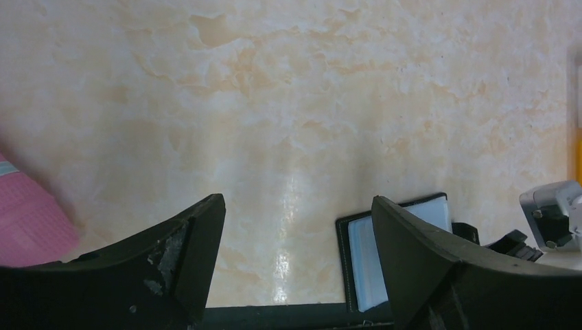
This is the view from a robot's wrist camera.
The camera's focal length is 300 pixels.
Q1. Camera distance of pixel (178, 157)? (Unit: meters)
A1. Looks like 0.249 m.

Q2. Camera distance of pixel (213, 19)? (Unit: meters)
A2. Looks like 0.260 m.

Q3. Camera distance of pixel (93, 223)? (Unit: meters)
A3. Looks like 0.226 m.

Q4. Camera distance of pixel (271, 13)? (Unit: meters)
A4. Looks like 0.280 m.

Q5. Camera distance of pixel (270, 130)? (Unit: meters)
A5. Looks like 0.281 m.

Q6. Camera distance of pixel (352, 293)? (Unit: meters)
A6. Looks like 0.314 m.

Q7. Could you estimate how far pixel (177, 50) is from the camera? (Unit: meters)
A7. Roughly 0.248 m.

